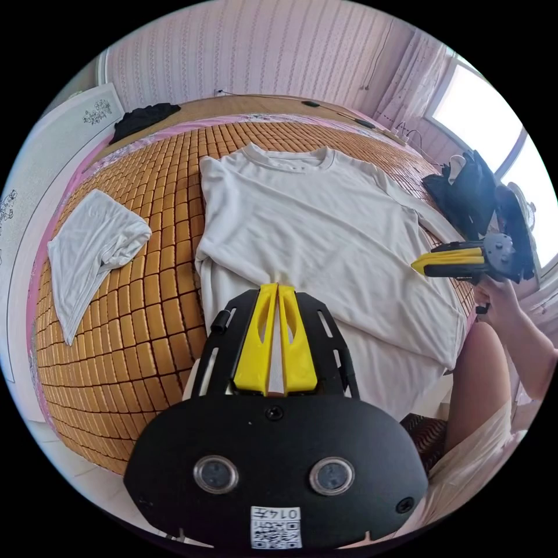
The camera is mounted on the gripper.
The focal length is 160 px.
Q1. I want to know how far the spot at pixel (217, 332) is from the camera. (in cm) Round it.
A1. approximately 8 cm

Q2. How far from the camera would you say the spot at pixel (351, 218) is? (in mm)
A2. approximately 286 mm

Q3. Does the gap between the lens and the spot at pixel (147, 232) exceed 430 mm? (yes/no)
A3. no

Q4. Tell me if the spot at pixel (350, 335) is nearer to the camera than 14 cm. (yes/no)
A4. no

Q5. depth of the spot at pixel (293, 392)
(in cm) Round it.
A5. approximately 6 cm

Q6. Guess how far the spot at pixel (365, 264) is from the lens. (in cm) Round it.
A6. approximately 24 cm

